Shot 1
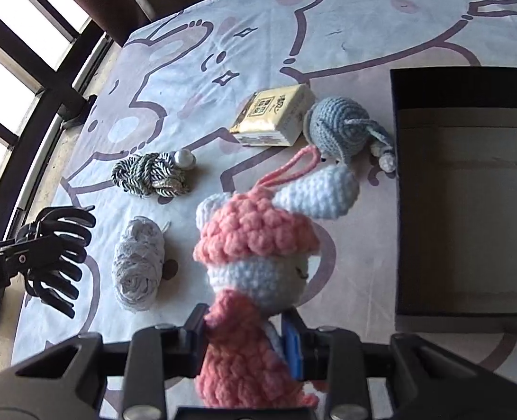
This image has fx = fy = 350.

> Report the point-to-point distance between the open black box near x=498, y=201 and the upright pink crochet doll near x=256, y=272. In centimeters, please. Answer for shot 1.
Around 20.8cm.
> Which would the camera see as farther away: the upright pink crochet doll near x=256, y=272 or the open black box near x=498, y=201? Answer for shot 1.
The open black box.
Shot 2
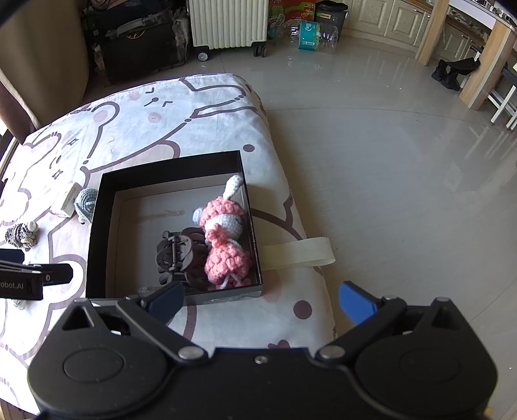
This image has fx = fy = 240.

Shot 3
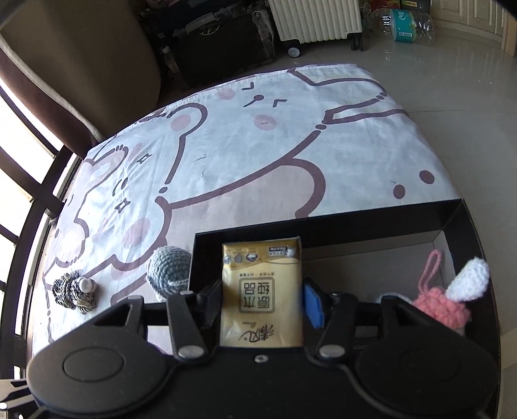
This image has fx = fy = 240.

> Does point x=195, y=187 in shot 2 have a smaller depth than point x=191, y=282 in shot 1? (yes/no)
No.
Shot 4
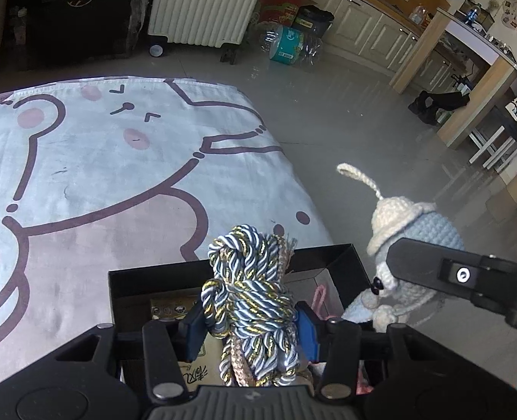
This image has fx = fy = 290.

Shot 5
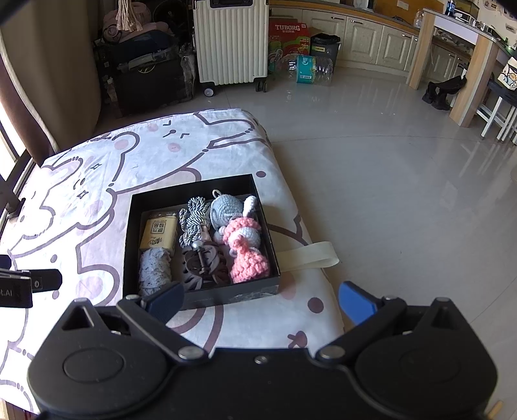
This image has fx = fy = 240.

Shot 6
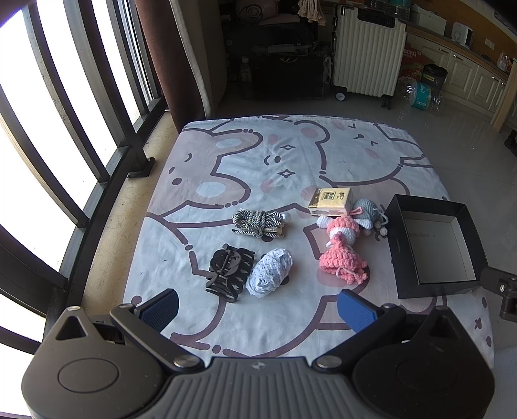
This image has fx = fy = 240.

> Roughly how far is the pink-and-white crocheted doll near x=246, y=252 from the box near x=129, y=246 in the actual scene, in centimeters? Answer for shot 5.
Around 15.9cm.
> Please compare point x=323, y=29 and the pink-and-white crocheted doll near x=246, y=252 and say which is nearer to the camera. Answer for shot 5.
The pink-and-white crocheted doll near x=246, y=252.
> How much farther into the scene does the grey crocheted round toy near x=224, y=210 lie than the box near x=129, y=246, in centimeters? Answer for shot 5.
Around 5.4cm.
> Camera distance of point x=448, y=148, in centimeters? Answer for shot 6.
Around 85.3cm.
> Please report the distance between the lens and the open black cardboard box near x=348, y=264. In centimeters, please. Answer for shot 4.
Around 23.7cm.
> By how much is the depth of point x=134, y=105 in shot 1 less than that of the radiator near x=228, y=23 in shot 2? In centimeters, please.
28.9cm.
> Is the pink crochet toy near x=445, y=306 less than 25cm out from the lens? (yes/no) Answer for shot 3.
Yes.
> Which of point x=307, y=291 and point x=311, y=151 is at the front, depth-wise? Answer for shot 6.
Point x=307, y=291.
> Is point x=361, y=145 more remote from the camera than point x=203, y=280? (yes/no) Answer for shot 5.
Yes.
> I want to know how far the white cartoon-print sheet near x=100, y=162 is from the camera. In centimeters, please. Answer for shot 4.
Around 28.1cm.
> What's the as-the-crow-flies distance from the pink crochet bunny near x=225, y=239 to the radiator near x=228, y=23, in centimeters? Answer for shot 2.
Around 102.6cm.
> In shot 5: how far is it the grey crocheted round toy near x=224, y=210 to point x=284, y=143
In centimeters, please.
Around 55.0cm.
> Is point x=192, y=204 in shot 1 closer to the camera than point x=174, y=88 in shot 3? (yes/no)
Yes.
